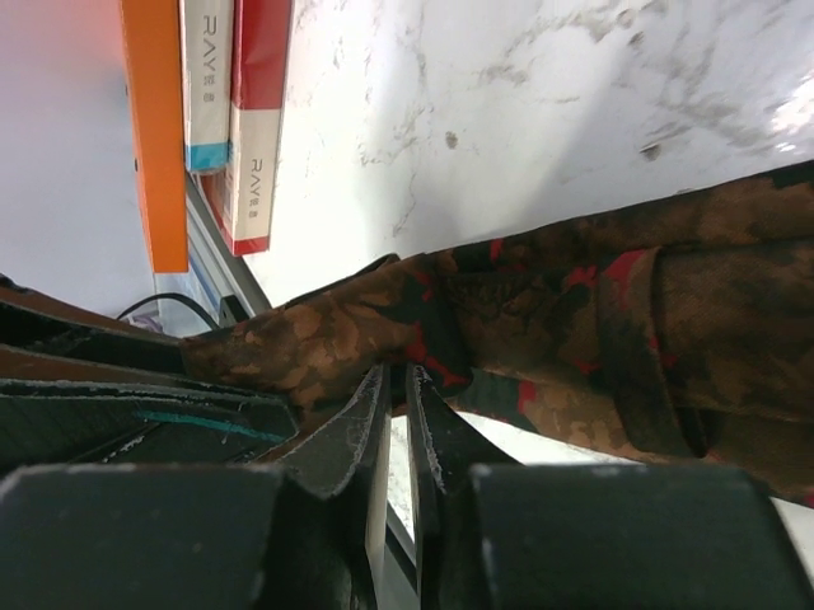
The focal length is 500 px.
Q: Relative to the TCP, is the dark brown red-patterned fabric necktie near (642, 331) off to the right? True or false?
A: true
